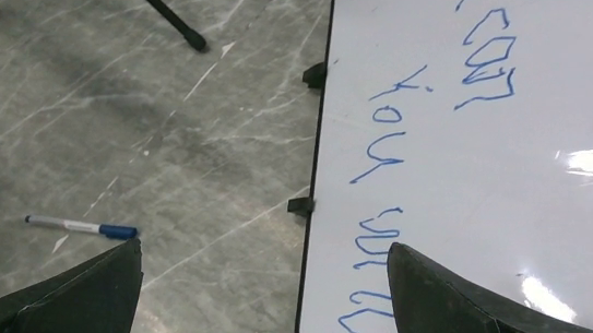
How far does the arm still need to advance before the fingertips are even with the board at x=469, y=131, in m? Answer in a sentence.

The forward offset of the board at x=469, y=131 from the gripper's fingertips along the approach axis is 0.156m.

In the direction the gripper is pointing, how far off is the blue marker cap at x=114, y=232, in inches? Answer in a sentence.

Ignoring sideways offset, the blue marker cap at x=114, y=232 is ahead of the fingertips along the tool axis by 7.3in.

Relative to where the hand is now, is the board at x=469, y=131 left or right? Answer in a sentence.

The board at x=469, y=131 is positioned to the gripper's right.

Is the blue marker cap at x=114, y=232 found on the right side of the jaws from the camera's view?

no

